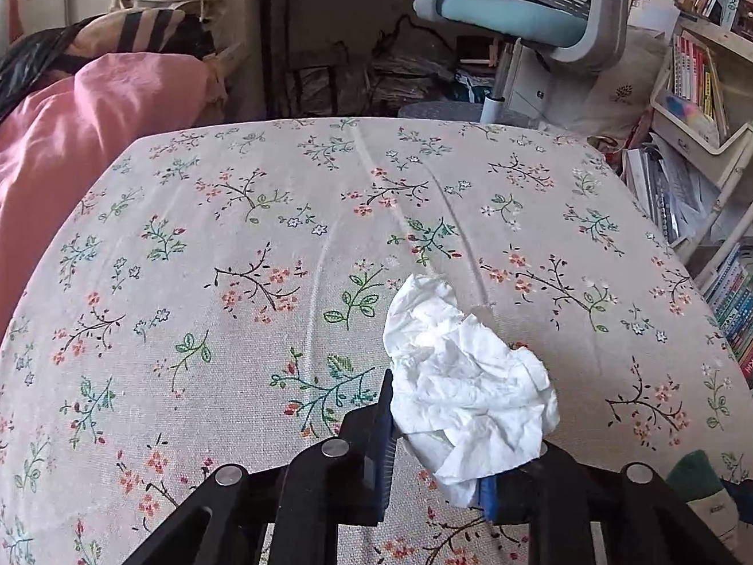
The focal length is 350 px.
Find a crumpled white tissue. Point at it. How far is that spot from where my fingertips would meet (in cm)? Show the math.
Where the fingertips would meet: pixel (427, 383), depth ≈ 13.1 cm
Crumpled white tissue: pixel (465, 378), depth ≈ 9.1 cm
Ahead = object depth − fingertip depth = 9.1 − 13.1 = -4.0 cm
Right of the fingertips ≈ 1.0 cm
Down from the fingertips ≈ -1.2 cm
Total distance = √(ahead² + right² + down²) = √((-4.0)² + 1.0² + (-1.2)²) = 4.3 cm
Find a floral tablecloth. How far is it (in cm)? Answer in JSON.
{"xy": [245, 264], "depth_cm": 17.3}
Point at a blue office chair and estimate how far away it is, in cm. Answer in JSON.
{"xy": [521, 15], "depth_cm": 45.8}
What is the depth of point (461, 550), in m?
0.10
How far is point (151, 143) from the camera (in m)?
0.24
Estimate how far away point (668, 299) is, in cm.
19.7
